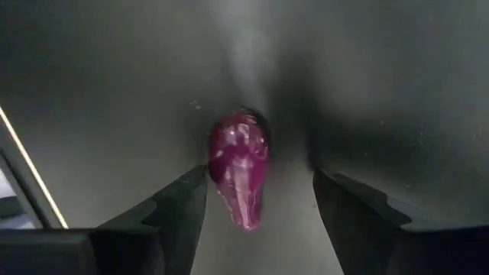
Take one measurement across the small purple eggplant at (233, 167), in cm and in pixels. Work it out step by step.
Real span ≈ 2.4 cm
Edges: (208, 165), (264, 170)
Apparent span = √((264 − 208)² + (170 − 165)²) = 56 px
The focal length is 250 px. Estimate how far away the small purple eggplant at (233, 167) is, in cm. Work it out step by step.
Depth = focal length × real span / apparent span = 250 × 2.4 / 56 = 10.7 cm
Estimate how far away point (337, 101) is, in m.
0.109
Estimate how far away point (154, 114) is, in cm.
12.7
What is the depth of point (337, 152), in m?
0.113
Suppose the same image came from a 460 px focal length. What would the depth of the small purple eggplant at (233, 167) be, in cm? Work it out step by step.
Depth = focal length × real span / apparent span = 460 × 2.4 / 56 = 19.7 cm
